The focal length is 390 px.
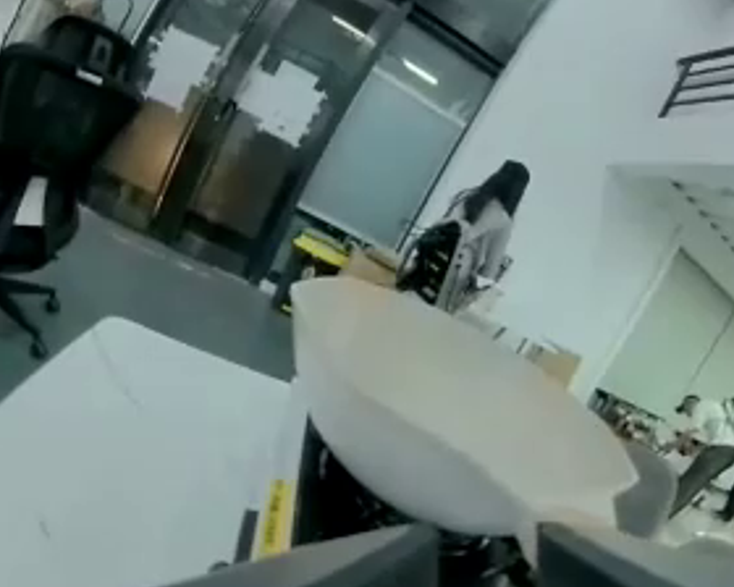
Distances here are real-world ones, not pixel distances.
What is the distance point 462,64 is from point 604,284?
2.226 metres

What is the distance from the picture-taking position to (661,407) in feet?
11.767

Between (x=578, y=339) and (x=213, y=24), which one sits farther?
(x=578, y=339)

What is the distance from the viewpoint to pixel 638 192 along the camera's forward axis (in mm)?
2874

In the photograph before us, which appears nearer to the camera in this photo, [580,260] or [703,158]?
[703,158]

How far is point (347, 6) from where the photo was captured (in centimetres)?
272.3

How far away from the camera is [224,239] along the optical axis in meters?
3.116

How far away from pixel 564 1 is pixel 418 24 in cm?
116.4

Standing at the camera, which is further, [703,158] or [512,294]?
[512,294]

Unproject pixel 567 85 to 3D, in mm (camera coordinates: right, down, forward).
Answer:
(1453, -1691, 2660)

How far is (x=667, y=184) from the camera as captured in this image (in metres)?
2.803

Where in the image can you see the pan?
(452, 425)

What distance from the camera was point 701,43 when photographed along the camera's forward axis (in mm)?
2479

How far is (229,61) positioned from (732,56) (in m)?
3.854

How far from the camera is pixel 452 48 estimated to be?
2833 mm

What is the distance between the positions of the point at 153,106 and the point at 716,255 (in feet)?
17.013

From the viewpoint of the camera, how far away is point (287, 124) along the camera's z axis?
2.929 meters

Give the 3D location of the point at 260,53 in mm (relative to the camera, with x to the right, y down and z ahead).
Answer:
(-843, -1723, 2793)
